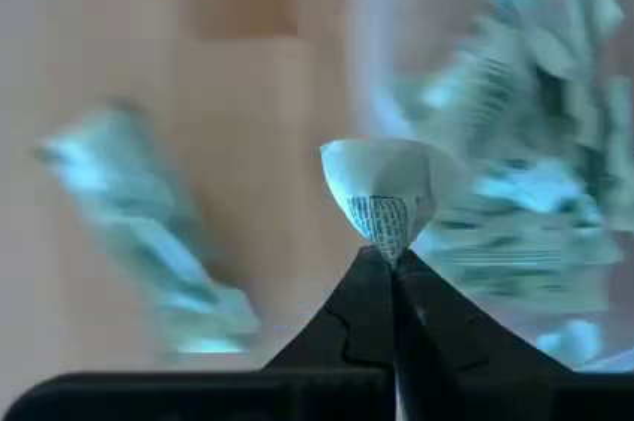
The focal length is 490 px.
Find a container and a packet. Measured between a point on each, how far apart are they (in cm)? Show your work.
Container: pixel (416, 3), depth ≈ 17.7 cm
Packet: pixel (138, 209), depth ≈ 16.6 cm
Offset across the image ≈ 12.3 cm
Depth offset = 17.7 - 16.6 = 1.1 cm
Straight-line distance = sqrt(offset across the image^2 + depth offset^2) = sqrt(12.3^2 + 1.1^2) = 12.3 cm
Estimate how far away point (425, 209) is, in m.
0.11
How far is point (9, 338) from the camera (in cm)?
16.7
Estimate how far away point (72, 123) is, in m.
0.17
